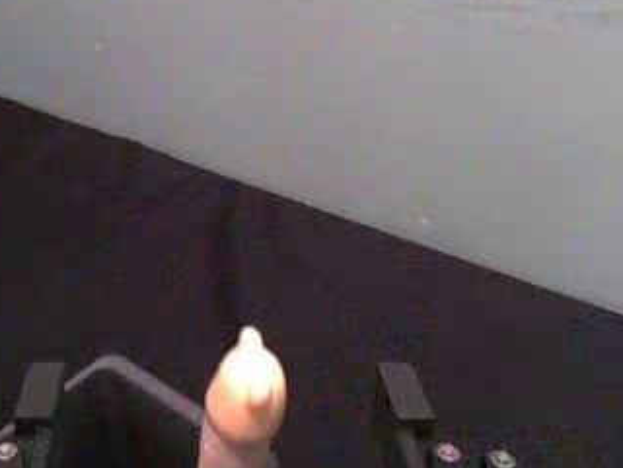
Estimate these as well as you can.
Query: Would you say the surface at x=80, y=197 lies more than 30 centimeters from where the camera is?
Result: yes
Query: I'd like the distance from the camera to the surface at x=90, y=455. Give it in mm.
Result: 230 millimeters
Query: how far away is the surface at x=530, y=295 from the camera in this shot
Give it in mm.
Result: 441 millimeters
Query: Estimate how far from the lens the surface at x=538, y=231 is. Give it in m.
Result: 0.450 meters
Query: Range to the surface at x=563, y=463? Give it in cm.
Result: 35.7 centimeters
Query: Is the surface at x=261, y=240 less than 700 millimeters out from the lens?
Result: yes
